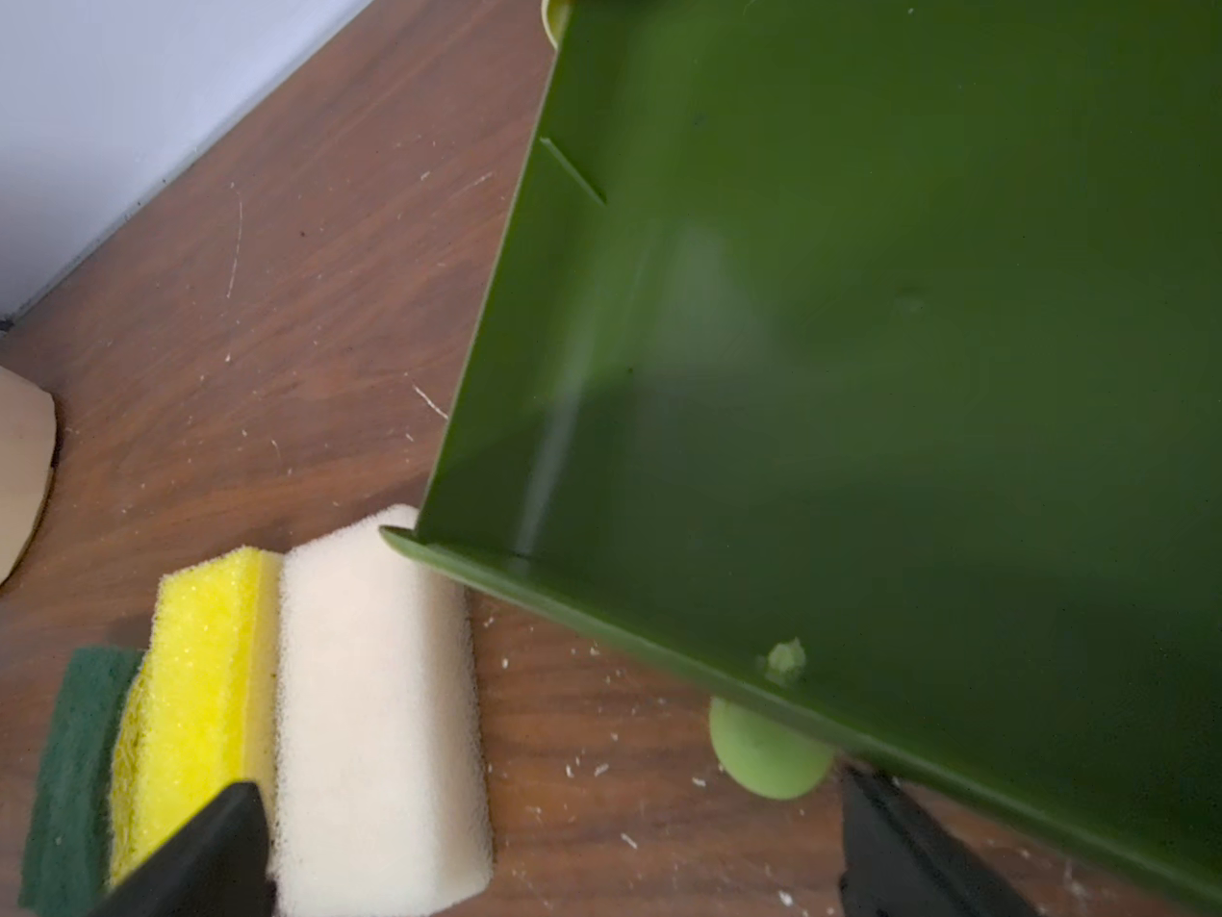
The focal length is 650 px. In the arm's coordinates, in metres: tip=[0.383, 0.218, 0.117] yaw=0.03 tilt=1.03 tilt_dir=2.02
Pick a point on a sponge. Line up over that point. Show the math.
Sponge: pixel (383, 804)
Spot straight below the gripper: (734, 797)
Gap right in the image ≈ -0.099 m
Gap up in the image ≈ -0.005 m
Image right, in the arm's axes = (cos(yaw), sin(yaw)) = (cos(0.03), sin(0.03)) = (1.000, 0.030)
Image up, in the arm's axes = (-sin(yaw), cos(yaw)) = (-0.030, 1.000)
Move = gap right × image right + gap up × image up = -0.099 × (1.000, 0.030) + (-0.005) × (-0.030, 1.000) = (-0.099, -0.008) m
Goal = tip + move = (0.383, 0.218) + (-0.099, -0.008) = (0.284, 0.210) m
Length of the move = √((-0.099)² + (-0.008)²) = 0.099 m
Lined up before moving (within 0.02 m)? 0.099 ≥ 0.02, so no
